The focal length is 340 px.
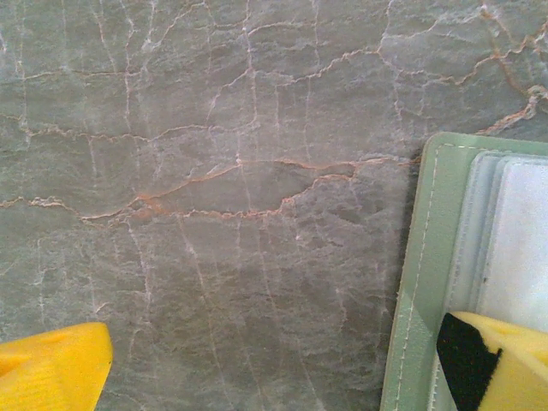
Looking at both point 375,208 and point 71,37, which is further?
point 71,37

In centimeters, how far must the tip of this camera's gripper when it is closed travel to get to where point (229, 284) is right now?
2.5

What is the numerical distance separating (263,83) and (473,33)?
2.54 inches

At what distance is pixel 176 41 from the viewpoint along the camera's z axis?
0.117 meters

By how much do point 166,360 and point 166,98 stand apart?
3.57 inches

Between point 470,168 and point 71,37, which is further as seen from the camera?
point 71,37

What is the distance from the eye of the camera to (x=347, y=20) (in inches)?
4.17

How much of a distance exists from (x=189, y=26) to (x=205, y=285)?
3.52 inches

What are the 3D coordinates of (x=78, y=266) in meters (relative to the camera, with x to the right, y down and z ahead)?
(-0.070, 0.022, 0.122)

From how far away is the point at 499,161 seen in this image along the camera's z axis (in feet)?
0.305

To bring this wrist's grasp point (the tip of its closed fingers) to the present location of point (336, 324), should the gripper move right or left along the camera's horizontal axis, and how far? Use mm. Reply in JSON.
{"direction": "right", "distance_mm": 20}

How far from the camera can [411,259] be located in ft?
0.330

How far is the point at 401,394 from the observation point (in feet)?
0.329

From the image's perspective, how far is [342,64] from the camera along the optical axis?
0.106 m

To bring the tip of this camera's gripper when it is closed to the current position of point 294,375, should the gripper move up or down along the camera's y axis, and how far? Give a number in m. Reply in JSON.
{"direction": "down", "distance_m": 0.019}

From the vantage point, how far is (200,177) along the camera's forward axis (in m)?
0.114

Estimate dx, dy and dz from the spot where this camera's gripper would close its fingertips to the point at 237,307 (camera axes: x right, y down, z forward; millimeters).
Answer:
(-12, -1, 17)

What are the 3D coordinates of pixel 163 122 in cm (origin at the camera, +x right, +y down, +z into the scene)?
(-3.7, -2.9, 11.7)

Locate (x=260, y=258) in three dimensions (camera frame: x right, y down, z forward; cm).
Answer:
(-0.3, 1.7, 10.9)

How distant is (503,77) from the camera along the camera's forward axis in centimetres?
9.7

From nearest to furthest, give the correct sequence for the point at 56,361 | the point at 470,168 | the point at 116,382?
the point at 56,361
the point at 470,168
the point at 116,382

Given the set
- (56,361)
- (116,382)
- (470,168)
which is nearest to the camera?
(56,361)

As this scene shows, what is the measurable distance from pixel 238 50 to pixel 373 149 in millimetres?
56

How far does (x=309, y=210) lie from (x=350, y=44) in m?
0.054

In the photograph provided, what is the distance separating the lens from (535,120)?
0.312 ft

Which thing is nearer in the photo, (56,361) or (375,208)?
(56,361)

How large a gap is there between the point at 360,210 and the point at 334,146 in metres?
0.021
